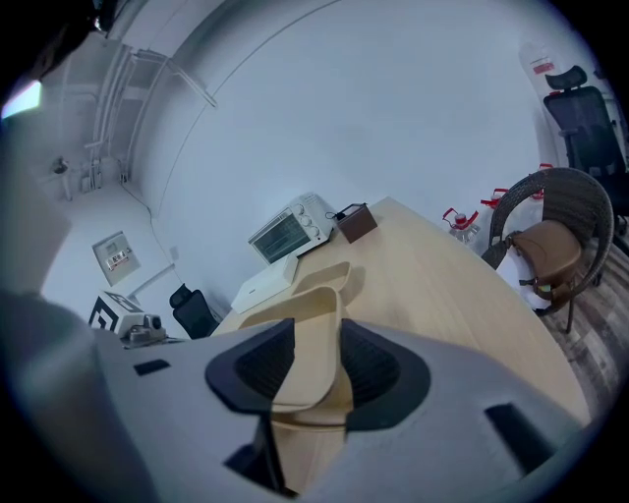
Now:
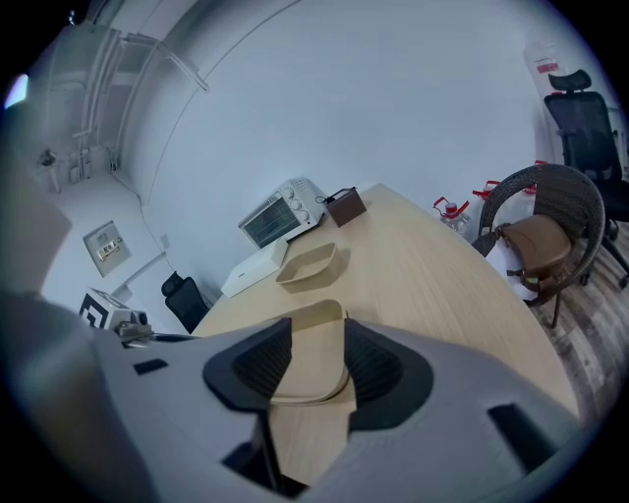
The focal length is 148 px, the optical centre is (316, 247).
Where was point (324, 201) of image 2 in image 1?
[334, 217]
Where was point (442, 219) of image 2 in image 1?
[452, 231]
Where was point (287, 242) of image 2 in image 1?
[297, 257]
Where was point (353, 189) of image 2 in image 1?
[363, 204]
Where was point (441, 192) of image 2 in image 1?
[449, 203]
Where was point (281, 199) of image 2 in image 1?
[291, 216]
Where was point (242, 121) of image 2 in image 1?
[251, 138]
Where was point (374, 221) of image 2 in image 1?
[386, 237]
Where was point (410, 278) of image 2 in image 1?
[427, 297]
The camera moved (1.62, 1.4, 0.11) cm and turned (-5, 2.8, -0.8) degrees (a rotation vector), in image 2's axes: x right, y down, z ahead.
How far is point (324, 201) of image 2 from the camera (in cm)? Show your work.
Match in image 1: (334, 217)
Lens distortion: small
Corrected for the turn = (334, 217) rotated by (5, -2.8, 0.8) degrees = (328, 204)
Disparity in x = 328 - 324 = 4 px, too small to triangulate
Depth by eye ~ 67.1 cm
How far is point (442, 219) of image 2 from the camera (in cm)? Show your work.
Match in image 1: (452, 231)
Lens distortion: too large to triangulate
Depth by eye ~ 67.2 cm
